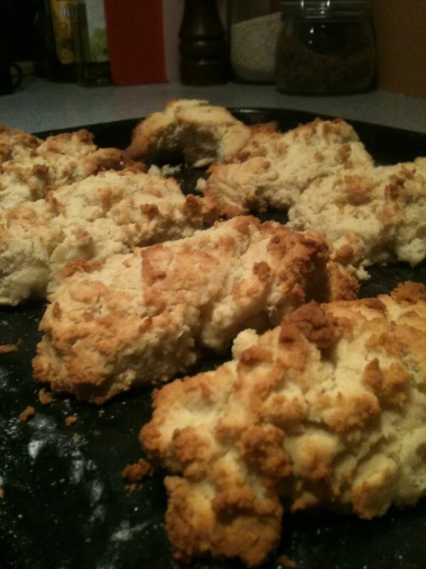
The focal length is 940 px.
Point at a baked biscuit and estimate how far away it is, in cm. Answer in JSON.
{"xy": [177, 305], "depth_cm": 26.6}
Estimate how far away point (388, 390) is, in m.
0.230
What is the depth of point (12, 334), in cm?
29.0
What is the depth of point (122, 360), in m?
0.259
